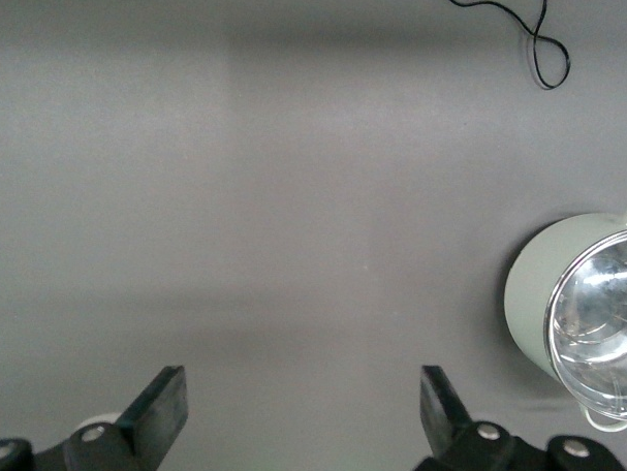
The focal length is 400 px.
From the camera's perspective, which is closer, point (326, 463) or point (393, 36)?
point (393, 36)

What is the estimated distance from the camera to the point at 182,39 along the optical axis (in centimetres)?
55.8

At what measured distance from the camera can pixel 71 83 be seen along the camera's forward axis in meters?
0.570

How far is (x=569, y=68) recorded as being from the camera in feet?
1.806

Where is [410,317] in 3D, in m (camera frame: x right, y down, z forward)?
(0.150, 0.127, 0.614)

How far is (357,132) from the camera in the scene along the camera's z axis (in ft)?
1.875

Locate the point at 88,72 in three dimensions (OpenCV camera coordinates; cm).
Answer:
(-31.8, -22.9, 56.7)

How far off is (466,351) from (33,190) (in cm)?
70.2

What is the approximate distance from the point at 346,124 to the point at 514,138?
0.244 m

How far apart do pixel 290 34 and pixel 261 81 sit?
7.4 cm

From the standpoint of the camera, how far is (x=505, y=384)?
0.628 m

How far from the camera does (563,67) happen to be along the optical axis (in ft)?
1.806

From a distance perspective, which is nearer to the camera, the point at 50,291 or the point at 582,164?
the point at 582,164

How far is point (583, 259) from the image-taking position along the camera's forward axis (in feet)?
1.526

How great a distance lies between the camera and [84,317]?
0.625 metres

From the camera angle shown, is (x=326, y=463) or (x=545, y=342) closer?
(x=545, y=342)

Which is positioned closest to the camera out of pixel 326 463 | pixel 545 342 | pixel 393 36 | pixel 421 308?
pixel 545 342

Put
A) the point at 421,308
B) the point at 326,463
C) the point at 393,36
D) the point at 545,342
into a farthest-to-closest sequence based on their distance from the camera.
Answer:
the point at 326,463, the point at 421,308, the point at 393,36, the point at 545,342

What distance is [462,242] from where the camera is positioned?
59.3 cm

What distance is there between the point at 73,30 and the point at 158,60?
12.2 centimetres

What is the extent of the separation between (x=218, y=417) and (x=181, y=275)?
24.3 centimetres

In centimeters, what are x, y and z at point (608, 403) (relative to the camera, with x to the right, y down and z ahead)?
(38.4, 21.8, 50.4)

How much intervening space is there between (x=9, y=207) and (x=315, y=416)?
22.37 inches
